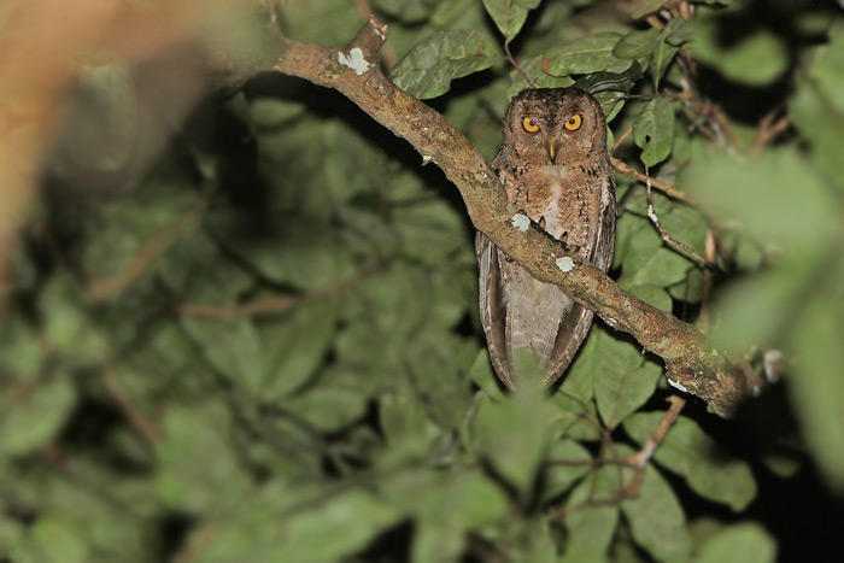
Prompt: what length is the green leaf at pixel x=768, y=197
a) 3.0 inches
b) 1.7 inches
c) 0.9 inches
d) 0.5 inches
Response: a

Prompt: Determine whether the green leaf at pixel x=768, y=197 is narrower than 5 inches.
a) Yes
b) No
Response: a

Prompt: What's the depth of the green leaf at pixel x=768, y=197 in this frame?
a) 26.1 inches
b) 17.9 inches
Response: b

